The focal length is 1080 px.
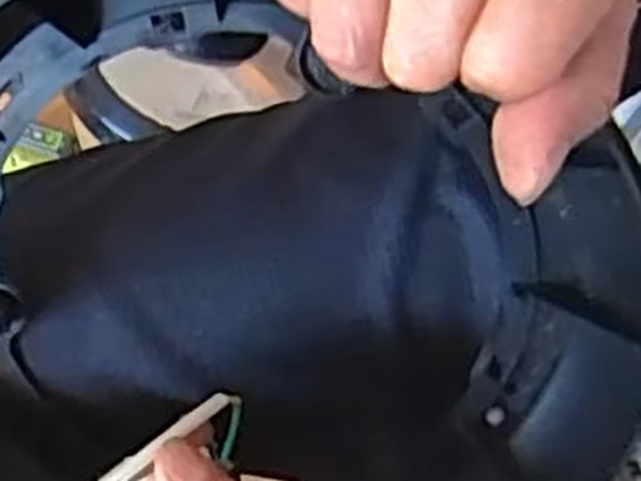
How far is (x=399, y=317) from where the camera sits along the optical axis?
0.457 metres

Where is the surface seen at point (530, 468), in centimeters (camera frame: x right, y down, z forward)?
(7.1, 8.0, 40.6)

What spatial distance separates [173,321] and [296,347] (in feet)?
0.172

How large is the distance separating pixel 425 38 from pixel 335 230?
17.3 centimetres

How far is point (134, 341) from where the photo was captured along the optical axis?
0.432 metres

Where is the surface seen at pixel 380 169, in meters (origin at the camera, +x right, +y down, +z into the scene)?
(0.024, -0.030, 0.464)

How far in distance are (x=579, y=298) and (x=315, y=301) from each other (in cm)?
10.5

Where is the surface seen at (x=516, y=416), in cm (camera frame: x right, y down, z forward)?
(7.0, 6.5, 42.8)

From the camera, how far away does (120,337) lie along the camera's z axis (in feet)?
1.410

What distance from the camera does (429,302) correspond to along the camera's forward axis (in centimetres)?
45.9

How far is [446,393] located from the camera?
1.511ft

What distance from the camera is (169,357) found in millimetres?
439

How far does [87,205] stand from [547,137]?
21.3 centimetres

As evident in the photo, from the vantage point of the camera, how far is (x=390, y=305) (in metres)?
0.455

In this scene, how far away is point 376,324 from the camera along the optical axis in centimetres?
45.6

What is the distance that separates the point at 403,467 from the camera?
429mm
